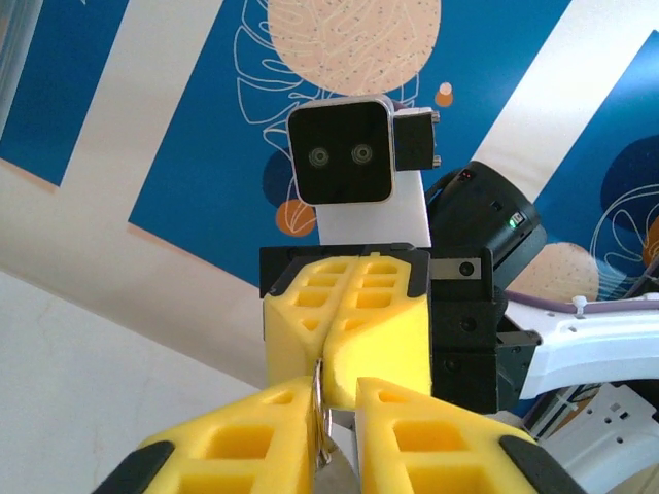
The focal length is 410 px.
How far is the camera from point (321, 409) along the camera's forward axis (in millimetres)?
91

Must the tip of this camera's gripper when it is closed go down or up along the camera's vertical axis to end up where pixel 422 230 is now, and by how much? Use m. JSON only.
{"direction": "up", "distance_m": 0.042}

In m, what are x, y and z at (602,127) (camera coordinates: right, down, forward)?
(0.409, -0.179, 0.601)

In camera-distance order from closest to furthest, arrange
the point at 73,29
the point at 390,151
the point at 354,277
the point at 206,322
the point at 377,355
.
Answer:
the point at 377,355 < the point at 354,277 < the point at 390,151 < the point at 73,29 < the point at 206,322

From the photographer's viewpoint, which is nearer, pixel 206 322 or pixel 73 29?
pixel 73 29

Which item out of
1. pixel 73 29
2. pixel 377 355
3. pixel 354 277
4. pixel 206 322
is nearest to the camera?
pixel 377 355

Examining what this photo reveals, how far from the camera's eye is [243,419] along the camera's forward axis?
7.1 centimetres

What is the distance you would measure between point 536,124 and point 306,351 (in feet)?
2.052

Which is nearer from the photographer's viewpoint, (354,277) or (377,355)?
(377,355)

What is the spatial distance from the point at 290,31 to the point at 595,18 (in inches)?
16.77

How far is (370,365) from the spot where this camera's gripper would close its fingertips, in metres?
0.013

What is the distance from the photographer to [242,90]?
58.1cm

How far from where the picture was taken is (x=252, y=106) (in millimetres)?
588

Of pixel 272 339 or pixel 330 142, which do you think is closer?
pixel 272 339

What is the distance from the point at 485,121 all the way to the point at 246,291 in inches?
17.94

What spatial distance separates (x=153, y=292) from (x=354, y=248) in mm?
583

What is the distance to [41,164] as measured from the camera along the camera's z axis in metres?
0.606

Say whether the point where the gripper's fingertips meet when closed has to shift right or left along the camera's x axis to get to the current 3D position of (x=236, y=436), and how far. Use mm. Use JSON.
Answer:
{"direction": "left", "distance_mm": 18}

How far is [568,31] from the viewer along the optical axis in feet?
1.850

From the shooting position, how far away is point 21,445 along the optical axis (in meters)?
0.391

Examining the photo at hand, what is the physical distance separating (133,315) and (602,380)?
2.148ft

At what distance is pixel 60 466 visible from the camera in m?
0.391

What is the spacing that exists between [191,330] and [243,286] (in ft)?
0.406

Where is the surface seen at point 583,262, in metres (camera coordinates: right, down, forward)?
(0.418, 0.027, 0.662)

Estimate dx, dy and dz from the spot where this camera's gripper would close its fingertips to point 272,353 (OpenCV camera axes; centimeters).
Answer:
(-1.8, -0.4, 2.3)

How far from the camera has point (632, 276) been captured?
670 mm

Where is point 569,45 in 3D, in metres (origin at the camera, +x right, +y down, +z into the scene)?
(0.341, -0.285, 0.569)
